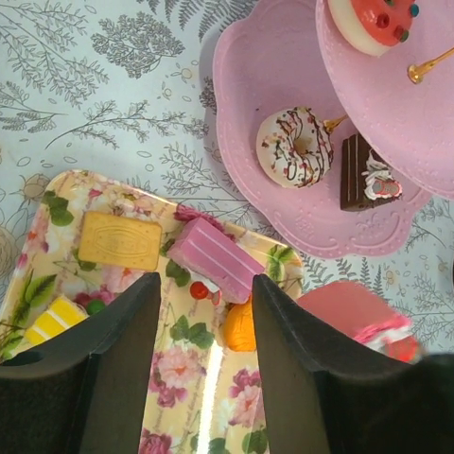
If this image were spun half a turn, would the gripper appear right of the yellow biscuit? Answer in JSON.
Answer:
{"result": "no"}
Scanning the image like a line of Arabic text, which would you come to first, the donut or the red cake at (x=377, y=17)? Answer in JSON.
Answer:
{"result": "the red cake"}
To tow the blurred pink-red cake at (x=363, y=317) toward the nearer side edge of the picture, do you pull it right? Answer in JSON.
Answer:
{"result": "yes"}
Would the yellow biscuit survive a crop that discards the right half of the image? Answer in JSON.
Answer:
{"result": "yes"}
